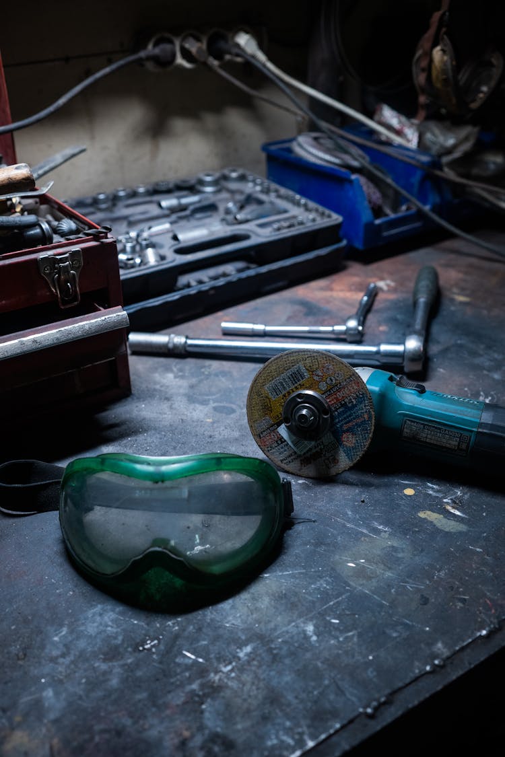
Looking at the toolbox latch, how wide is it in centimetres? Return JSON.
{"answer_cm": 3}
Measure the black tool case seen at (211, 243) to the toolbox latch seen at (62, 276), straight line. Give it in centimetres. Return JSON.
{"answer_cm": 34}
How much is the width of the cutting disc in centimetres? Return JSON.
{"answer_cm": 12}
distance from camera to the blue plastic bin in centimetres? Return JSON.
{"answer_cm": 134}
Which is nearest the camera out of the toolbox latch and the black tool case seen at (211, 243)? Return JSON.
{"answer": "toolbox latch"}
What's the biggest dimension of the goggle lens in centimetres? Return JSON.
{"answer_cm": 19}
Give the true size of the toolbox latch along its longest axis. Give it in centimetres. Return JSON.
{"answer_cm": 5}
